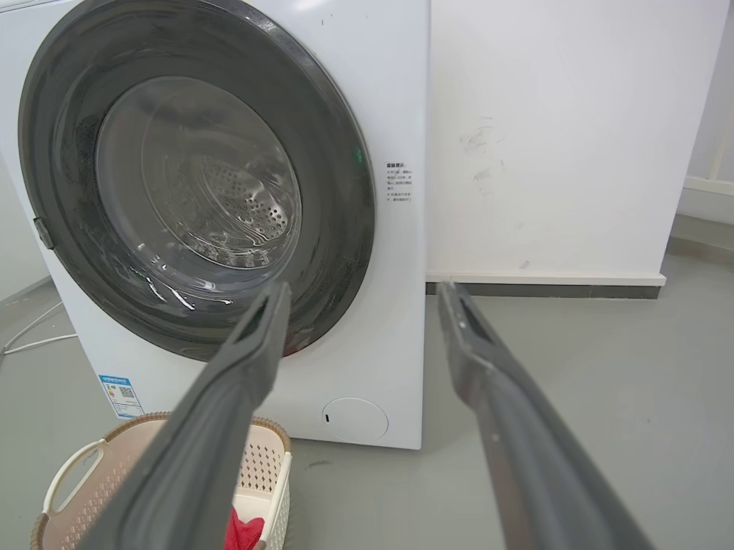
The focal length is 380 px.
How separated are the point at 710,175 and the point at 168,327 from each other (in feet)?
5.39

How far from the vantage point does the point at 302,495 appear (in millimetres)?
627

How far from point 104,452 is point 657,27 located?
1.34 m

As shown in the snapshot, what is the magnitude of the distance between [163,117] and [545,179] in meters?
0.90

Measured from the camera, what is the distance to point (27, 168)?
0.48 meters

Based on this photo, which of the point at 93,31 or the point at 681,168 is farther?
the point at 681,168

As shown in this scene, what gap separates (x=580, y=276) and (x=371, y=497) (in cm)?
85.2

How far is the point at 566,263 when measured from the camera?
3.574 feet

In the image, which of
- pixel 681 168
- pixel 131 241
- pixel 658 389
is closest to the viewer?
pixel 131 241

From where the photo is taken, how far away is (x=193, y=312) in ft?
1.81

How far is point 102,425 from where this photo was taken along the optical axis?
2.551ft

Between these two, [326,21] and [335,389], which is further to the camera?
[335,389]

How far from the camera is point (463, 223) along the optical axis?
1080 mm

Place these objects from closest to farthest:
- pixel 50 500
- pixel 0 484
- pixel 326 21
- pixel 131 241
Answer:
1. pixel 326 21
2. pixel 50 500
3. pixel 131 241
4. pixel 0 484

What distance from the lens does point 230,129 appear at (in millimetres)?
469

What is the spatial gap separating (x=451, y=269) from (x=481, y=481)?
0.63 m

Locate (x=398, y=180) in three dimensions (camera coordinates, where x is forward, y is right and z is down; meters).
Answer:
(0.447, 0.036, -0.112)

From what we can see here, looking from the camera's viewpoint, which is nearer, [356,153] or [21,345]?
[356,153]

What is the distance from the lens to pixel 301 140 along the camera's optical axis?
1.365ft

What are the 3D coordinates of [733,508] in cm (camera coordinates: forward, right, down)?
(56.2, 56.4, 36.0)

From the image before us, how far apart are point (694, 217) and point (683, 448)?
3.464 ft

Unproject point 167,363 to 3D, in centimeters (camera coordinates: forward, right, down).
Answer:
(64.6, -34.9, 15.4)

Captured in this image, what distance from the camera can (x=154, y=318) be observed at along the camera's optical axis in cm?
55.7
